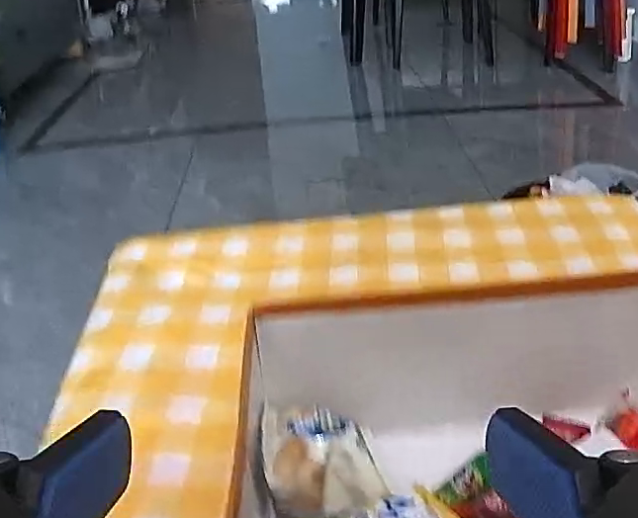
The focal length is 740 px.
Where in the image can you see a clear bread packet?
[319,465]

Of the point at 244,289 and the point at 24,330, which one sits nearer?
the point at 244,289

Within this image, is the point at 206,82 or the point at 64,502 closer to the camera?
the point at 64,502

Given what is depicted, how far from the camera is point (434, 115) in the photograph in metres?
2.400

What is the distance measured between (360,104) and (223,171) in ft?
2.306

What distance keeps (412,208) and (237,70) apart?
1553mm

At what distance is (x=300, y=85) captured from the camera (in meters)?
2.806

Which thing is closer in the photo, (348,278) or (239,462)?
(239,462)

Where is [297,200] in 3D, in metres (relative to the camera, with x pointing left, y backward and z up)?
(0.055, -1.879, 0.149)

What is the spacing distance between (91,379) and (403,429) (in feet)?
0.834

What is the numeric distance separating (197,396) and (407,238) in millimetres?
294

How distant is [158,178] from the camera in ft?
6.735

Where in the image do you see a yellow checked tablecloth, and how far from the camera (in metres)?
(164, 317), 0.642 metres

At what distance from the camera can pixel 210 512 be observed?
44.2 cm

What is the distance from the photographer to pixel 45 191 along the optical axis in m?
2.057

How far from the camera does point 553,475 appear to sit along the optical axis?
0.109 m

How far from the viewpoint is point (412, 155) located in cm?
208.2

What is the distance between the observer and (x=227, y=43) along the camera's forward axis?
11.774 ft

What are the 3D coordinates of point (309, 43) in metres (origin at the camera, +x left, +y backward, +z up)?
(0.045, -3.409, 1.018)
